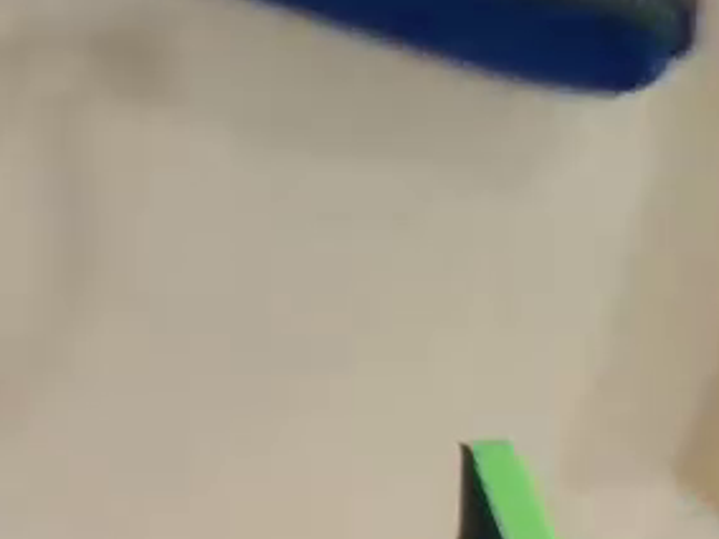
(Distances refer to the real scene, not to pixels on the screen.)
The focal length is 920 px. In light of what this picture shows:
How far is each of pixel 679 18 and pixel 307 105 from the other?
15.1 centimetres

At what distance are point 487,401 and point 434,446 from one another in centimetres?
3.5

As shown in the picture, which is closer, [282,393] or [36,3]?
[36,3]

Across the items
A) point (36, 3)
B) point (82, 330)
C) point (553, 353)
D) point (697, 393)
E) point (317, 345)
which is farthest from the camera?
point (697, 393)

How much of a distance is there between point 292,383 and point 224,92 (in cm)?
13.6

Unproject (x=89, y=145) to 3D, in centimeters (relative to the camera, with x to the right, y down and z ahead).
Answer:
(-10.2, -4.7, 33.6)

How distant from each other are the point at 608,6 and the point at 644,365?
25.5 centimetres

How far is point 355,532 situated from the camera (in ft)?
1.51

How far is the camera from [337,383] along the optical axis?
0.42m

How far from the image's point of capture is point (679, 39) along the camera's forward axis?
331mm

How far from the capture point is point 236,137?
1.180 feet

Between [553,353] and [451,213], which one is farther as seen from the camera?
[553,353]

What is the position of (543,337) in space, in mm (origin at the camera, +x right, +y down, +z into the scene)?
(94, 35, 462)

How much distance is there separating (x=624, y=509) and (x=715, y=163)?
21.5 cm

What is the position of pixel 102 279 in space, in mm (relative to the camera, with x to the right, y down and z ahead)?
(-102, 4, 357)

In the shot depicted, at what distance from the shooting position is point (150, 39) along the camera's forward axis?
1.089 ft

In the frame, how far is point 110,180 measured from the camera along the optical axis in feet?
1.13

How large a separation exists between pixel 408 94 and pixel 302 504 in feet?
0.66

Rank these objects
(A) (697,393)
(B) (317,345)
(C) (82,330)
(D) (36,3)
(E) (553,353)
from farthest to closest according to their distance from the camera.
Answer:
(A) (697,393)
(E) (553,353)
(B) (317,345)
(C) (82,330)
(D) (36,3)

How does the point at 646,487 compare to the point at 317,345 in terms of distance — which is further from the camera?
the point at 646,487

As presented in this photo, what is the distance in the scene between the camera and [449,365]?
44.3 centimetres

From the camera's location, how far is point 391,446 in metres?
0.45

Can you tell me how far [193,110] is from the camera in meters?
0.35
